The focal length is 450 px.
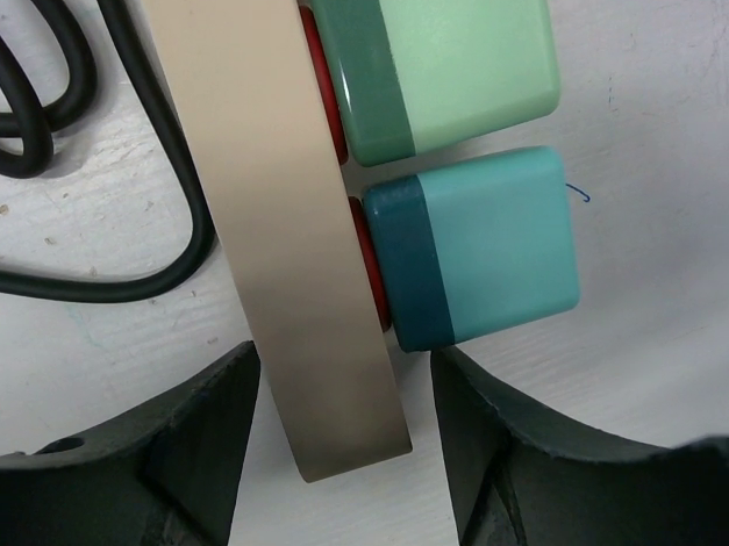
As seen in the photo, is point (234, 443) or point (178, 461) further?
point (234, 443)

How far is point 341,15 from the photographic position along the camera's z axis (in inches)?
3.45

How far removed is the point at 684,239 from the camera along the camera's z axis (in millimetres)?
160

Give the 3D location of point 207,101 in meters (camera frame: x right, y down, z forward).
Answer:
(-0.031, -0.034, 0.089)

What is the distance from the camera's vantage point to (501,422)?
0.274ft

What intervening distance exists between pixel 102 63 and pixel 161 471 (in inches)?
4.75

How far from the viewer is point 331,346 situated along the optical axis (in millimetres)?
103

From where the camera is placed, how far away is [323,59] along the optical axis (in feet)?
0.300

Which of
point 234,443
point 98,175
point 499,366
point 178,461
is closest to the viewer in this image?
point 178,461

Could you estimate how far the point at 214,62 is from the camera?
0.286 feet

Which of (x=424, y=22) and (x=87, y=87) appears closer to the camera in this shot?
(x=424, y=22)

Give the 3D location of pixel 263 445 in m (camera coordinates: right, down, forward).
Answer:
(-0.037, 0.064, 0.167)

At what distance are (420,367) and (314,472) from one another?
0.062m

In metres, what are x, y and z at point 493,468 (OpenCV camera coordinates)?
(0.025, 0.038, 0.086)

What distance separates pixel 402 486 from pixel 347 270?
0.377 ft

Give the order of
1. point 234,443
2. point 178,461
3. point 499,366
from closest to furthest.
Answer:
point 178,461
point 234,443
point 499,366

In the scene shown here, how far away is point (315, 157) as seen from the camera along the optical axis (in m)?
0.092

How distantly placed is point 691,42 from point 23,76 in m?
0.200

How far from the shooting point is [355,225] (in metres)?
0.100

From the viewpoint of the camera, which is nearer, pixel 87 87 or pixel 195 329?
pixel 87 87

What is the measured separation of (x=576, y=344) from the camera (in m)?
0.166
